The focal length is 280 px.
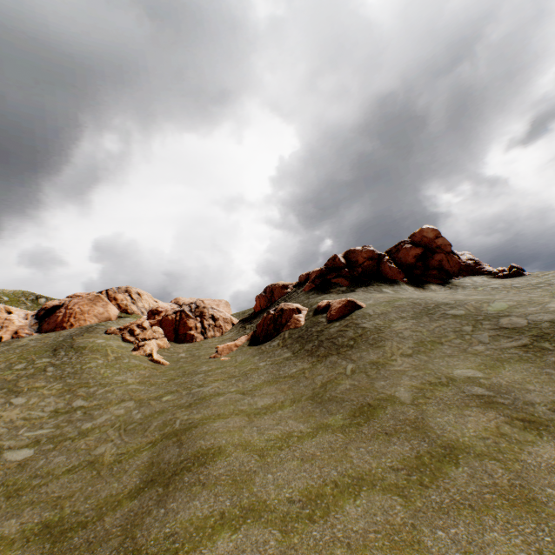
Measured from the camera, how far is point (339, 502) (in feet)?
22.5

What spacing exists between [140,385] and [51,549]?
42.9ft

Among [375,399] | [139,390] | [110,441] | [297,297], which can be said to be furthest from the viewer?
[297,297]

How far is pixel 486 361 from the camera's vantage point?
12862mm

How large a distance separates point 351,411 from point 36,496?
11.9m

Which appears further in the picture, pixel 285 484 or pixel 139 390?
pixel 139 390

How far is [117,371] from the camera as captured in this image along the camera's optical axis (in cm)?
2251

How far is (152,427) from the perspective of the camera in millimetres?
13510

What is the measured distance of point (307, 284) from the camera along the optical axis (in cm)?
3412

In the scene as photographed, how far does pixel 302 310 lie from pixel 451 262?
21660 mm

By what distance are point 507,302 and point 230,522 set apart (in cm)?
2030

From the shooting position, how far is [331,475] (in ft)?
25.7

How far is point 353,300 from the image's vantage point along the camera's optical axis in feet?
73.0

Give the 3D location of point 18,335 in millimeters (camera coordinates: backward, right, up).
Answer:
(-35233, -32765, -7431)

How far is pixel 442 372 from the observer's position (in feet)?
41.1

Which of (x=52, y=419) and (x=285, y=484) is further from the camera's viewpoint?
(x=52, y=419)

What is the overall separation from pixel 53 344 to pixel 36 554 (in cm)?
2557

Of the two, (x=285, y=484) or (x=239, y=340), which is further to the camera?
(x=239, y=340)

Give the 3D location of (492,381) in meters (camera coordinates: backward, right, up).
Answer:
(-11.26, 8.72, -4.24)

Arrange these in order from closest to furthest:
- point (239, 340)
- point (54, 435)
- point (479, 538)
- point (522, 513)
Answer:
point (479, 538) < point (522, 513) < point (54, 435) < point (239, 340)

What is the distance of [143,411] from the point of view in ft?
51.3

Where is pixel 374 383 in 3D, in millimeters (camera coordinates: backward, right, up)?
(-12797, 4467, -4903)

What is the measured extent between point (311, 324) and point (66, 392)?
18303mm
